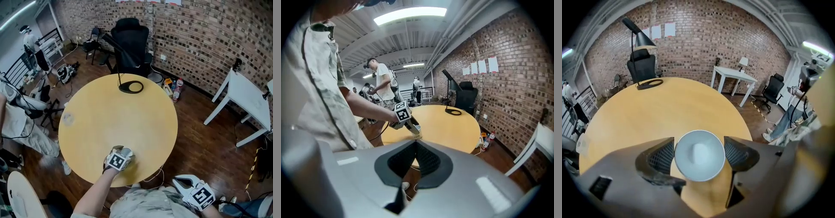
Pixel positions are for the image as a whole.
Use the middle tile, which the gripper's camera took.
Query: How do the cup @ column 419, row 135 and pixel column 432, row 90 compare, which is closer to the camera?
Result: cup @ column 419, row 135
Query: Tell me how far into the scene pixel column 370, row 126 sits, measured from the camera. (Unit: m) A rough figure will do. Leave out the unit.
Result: 2.1
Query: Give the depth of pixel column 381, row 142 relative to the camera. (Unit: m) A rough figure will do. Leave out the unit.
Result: 1.4
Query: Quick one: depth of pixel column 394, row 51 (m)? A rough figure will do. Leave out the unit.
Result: 2.3
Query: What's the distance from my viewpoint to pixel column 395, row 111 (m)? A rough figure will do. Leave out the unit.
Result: 0.3
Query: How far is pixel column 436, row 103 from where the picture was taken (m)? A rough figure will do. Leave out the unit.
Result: 3.6
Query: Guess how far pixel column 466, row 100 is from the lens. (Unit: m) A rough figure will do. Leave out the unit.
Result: 1.2
